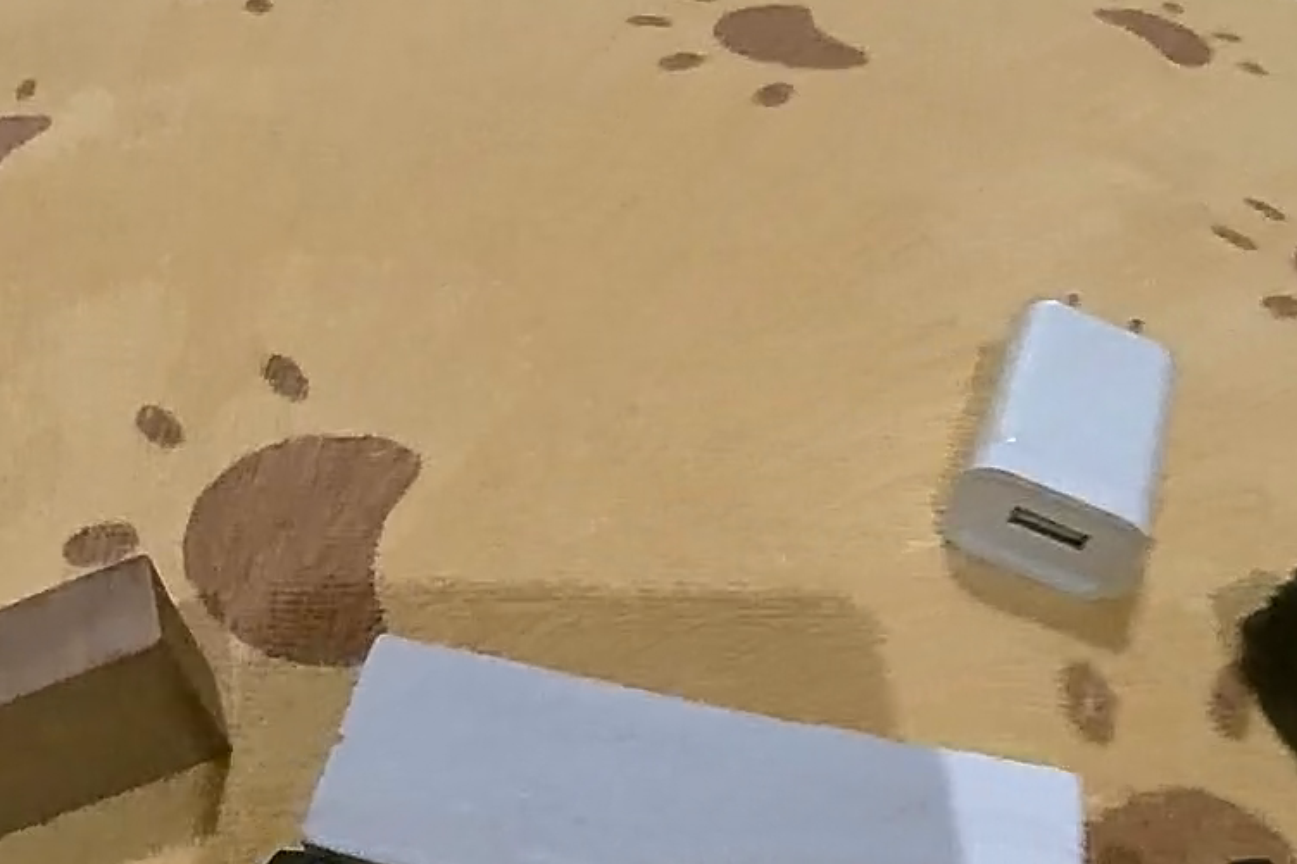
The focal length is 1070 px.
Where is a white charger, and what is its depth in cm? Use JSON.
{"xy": [1058, 494], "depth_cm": 14.9}
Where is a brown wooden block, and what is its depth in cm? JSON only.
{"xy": [71, 697], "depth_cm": 10.4}
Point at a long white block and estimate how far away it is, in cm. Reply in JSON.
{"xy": [588, 813], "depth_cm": 11.4}
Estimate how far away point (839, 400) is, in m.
0.18
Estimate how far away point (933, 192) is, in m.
0.23
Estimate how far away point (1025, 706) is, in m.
0.15
